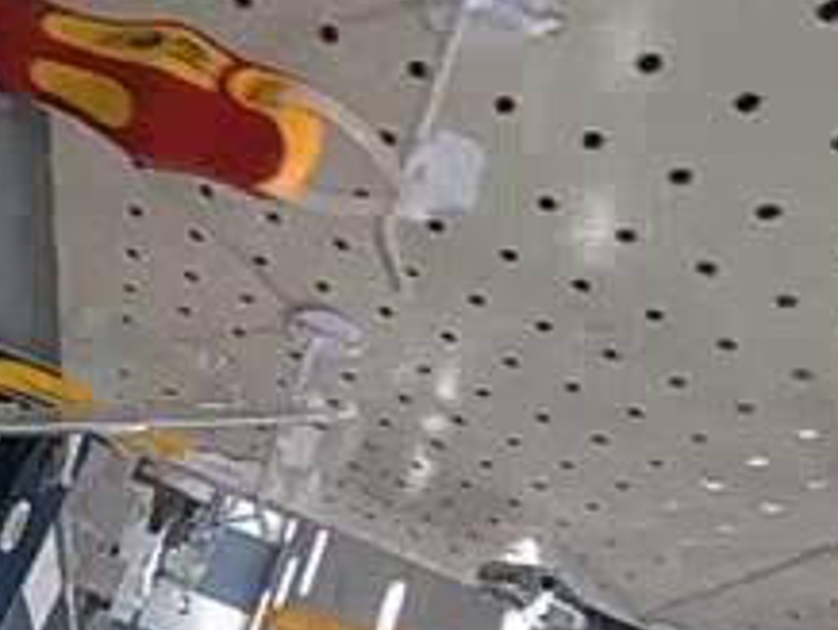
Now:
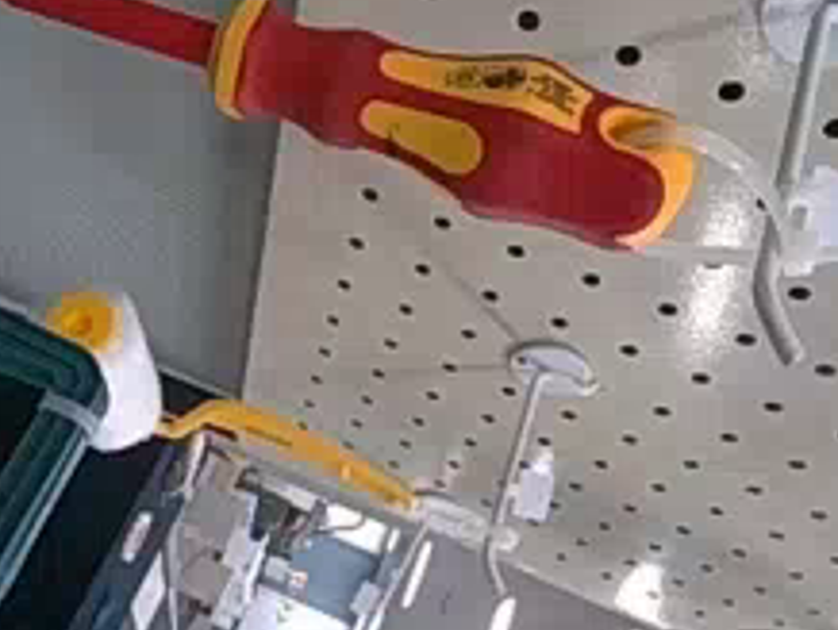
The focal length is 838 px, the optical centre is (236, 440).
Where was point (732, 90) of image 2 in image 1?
[417, 68]
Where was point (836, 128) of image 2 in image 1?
[503, 105]
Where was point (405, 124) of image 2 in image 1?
[68, 81]
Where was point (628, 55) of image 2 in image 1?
[329, 34]
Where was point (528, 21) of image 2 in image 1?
[244, 0]
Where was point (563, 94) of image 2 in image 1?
[197, 55]
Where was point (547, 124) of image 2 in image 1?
[185, 82]
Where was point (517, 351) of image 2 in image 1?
[292, 315]
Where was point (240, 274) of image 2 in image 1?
[49, 247]
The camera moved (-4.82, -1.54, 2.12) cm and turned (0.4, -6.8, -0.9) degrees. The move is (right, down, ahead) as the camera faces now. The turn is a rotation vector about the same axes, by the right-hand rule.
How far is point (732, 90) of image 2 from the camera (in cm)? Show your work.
Same point in image 1: (417, 68)
Lens distortion: small
With the camera's turn undone = (417, 68) rotated by (-0.4, 6.8, 0.9) degrees = (530, 66)
Parallax in x = 530 - 732 = -202 px
Pixels from centre = 530 - 236 = 294 px
Depth = (focal length · move right - pixels from centre · move ahead) / parallax = (838 · (-4.82) - 294 · 2.12) / (-202) = (-4039.16 - 623.28) / (-202) = -4662.44 / (-202) = 23.1 cm
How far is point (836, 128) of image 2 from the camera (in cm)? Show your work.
Same point in image 1: (503, 105)
Lens distortion: small
With the camera's turn undone = (503, 105) rotated by (-0.4, 6.8, 0.9) degrees = (622, 101)
Parallax in x = 622 - 836 = -214 px
Pixels from centre = 622 - 236 = 386 px
Depth = (focal length · move right - pixels from centre · move ahead) / parallax = (838 · (-4.82) - 386 · 2.12) / (-214) = (-4039.16 - 818.32) / (-214) = -4857.48 / (-214) = 22.7 cm
